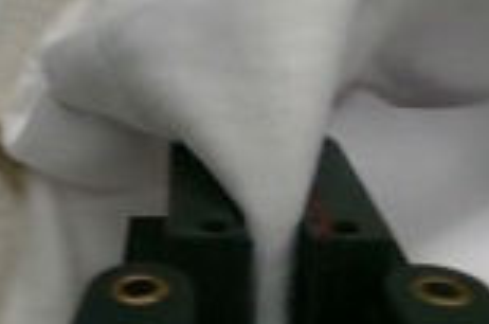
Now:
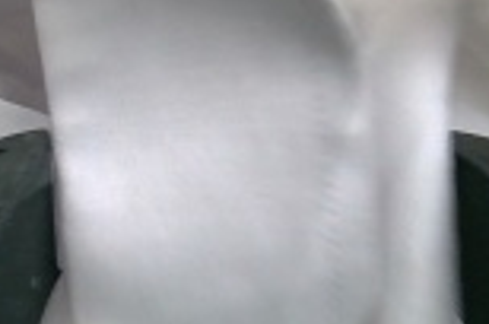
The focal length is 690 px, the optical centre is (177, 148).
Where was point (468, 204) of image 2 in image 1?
on the gripper
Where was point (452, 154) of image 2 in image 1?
on the gripper
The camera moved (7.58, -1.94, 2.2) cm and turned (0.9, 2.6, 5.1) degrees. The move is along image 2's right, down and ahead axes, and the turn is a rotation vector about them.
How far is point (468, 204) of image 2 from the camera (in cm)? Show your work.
In image 1: it moves with the camera, so can't triangulate
Depth ≈ 8.9 cm
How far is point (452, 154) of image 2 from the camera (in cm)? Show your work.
In image 1: it moves with the camera, so can't triangulate
Depth ≈ 9.3 cm
